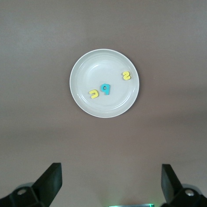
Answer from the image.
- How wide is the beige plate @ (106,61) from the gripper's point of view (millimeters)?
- It's about 200 mm across.
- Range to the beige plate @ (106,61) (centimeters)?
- That's 48.5 cm.
